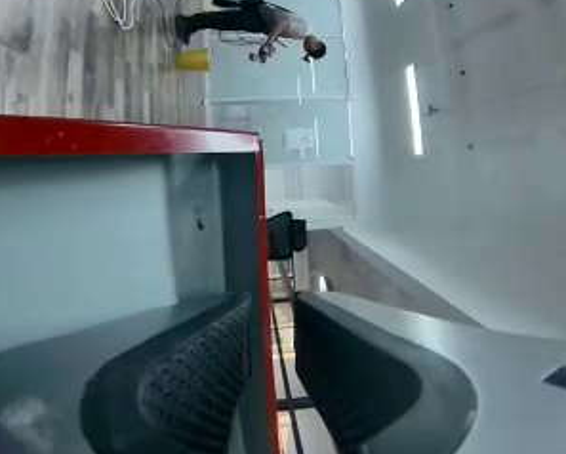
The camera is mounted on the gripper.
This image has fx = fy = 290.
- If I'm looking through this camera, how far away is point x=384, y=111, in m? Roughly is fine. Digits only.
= 4.46
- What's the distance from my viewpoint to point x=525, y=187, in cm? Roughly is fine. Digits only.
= 277
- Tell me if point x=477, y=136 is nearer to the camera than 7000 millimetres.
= Yes
